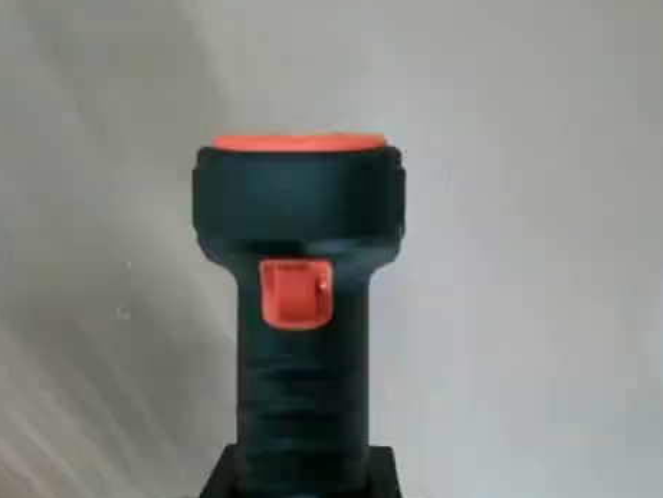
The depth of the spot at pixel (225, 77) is 12.7 inches.
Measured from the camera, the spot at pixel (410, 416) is 18.8 inches away.
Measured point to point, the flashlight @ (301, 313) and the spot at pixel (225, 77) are 9.6 inches apart.
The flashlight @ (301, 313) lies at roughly 4.4 inches from the camera.
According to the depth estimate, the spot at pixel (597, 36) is 13.1 inches from the camera.
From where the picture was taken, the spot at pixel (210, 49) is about 12.4 inches away.
